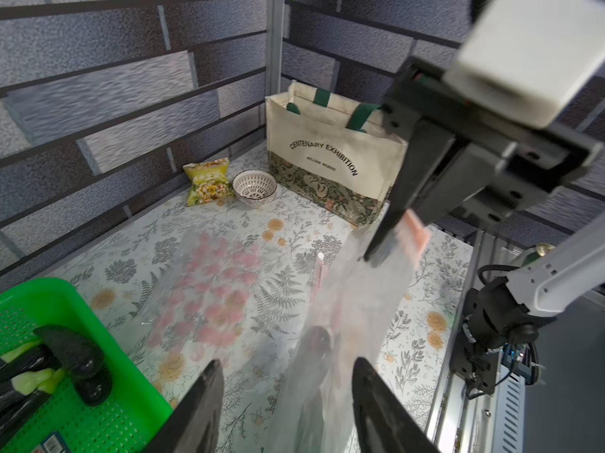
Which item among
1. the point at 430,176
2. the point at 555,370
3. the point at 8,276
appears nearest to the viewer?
the point at 430,176

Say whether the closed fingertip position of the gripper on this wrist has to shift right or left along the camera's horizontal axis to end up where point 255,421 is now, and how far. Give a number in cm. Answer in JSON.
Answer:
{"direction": "left", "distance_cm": 6.6}

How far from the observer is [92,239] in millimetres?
560

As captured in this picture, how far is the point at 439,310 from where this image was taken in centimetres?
56.0

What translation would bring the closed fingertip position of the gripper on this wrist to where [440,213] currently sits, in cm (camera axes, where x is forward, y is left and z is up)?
(5.6, -8.5, 5.7)

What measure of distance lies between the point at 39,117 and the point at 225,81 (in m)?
0.430

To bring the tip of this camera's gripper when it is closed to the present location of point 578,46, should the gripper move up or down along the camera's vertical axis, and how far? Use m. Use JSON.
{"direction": "up", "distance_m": 0.092}

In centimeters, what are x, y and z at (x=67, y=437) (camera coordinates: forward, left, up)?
(33.1, 32.7, -27.4)

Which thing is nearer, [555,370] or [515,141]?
[515,141]

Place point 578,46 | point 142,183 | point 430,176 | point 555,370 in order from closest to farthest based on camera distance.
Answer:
point 578,46 → point 430,176 → point 555,370 → point 142,183

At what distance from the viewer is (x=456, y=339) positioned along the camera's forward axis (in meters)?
0.520

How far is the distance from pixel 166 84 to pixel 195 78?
0.270 feet

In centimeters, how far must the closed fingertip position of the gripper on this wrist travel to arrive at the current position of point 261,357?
39.0

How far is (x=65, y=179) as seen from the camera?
466 millimetres

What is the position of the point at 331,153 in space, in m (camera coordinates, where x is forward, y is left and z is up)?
(0.605, -0.065, 0.160)

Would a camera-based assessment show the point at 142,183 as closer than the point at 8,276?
No

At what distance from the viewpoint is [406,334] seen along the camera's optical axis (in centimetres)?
51.4

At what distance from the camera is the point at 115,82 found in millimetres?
472

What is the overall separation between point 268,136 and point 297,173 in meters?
0.120

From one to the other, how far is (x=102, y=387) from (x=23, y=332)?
0.165m

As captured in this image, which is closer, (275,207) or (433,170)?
(433,170)

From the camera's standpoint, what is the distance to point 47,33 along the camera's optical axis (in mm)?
363

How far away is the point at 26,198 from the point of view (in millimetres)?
424

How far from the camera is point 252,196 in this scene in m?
0.681

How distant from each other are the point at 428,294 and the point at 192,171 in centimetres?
63.6

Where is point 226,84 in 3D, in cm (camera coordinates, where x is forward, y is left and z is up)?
(70.3, 21.6, 37.6)

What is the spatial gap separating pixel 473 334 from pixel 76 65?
85.1 centimetres
